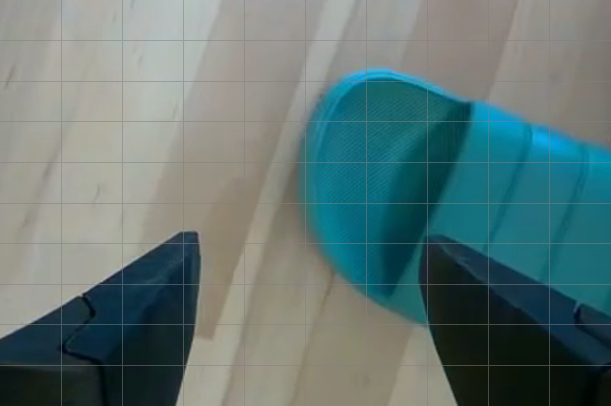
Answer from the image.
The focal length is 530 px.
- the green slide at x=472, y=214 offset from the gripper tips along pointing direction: 10.3 cm
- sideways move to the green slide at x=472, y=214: 7.6 cm to the right
